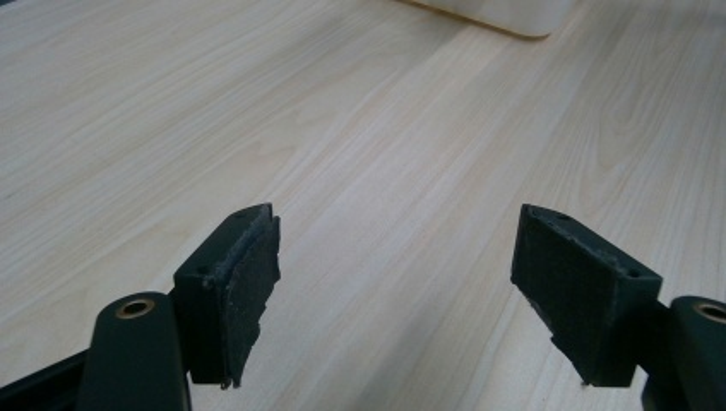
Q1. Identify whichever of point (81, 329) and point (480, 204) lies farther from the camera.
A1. point (480, 204)

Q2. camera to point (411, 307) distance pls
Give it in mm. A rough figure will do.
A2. roughly 176 millimeters

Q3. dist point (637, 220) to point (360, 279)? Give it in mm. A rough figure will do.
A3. roughly 159 millimeters

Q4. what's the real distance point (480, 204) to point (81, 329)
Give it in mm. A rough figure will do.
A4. roughly 209 millimeters

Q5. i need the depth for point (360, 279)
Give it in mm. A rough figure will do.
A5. roughly 184 millimeters

